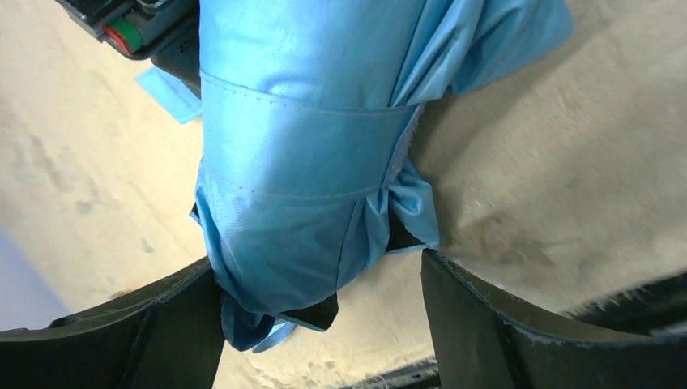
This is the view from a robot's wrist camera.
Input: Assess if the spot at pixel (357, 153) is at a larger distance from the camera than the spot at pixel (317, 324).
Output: No.
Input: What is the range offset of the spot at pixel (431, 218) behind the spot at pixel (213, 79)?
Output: Roughly 43mm.
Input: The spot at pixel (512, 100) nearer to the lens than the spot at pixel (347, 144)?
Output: No.
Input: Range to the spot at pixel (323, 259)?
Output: Roughly 117mm.
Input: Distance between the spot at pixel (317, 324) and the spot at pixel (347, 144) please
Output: Roughly 88mm.
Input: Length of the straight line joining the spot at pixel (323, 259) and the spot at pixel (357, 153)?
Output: Roughly 39mm.
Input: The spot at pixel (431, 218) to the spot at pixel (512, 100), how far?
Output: Roughly 50mm.
